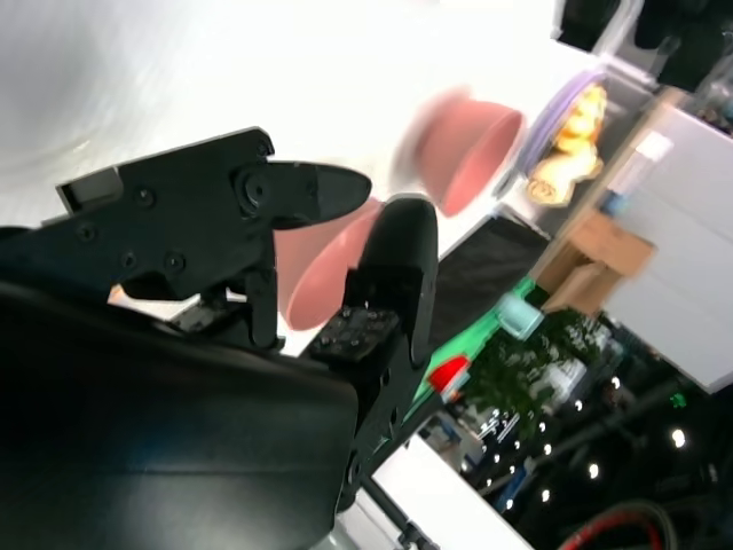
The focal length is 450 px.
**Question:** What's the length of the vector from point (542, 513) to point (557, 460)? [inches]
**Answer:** 25.7 inches.

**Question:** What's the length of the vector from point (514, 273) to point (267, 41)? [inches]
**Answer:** 35.7 inches.

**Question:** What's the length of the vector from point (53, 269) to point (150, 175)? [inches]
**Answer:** 0.8 inches.

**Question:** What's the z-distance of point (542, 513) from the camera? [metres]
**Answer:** 4.882 metres.

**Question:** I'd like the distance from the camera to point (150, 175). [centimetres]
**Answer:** 7.4 centimetres.

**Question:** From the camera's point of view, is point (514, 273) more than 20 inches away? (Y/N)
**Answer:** Y.

